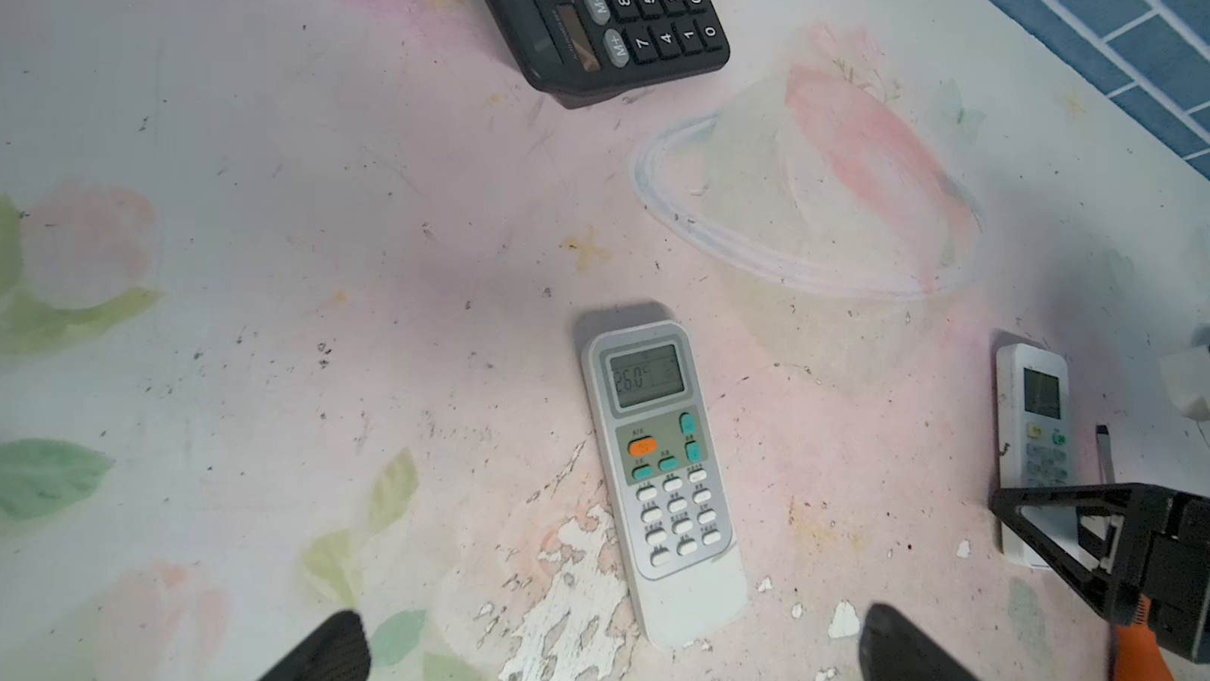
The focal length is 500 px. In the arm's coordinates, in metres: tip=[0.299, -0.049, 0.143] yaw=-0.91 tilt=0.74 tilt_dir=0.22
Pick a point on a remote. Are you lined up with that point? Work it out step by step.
Remote: at (639, 372)
Going straight down, the gripper lands at: (486, 522)
Error right in the image: about 0.065 m
Error up in the image: about 0.061 m
Image right, in the arm's axes = (cos(yaw), sin(yaw)) = (cos(-0.91), sin(-0.91)) = (0.614, -0.790)
Image up, in the arm's axes = (-sin(yaw), cos(yaw)) = (0.790, 0.614)
Move = error right * image right + error up * image up = 0.065 * (0.614, -0.790) + 0.061 * (0.790, 0.614) = (0.088, -0.014) m
New position = tip + move = (0.299, -0.049) + (0.088, -0.014) = (0.387, -0.063) m
Length of the move = sqrt(0.088^2 + (-0.014)^2) = 0.089 m
Lined up (within 0.02 m)? 0.089 >= 0.02, so no
